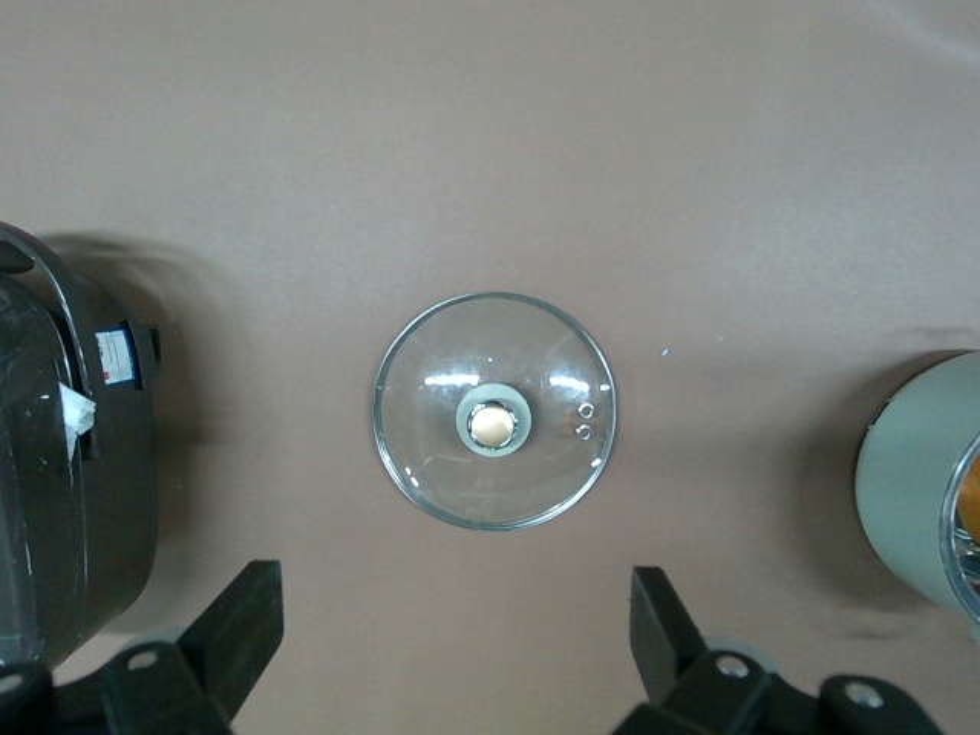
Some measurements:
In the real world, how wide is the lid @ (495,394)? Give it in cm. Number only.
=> 23.9
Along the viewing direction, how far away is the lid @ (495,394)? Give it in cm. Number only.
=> 54.6
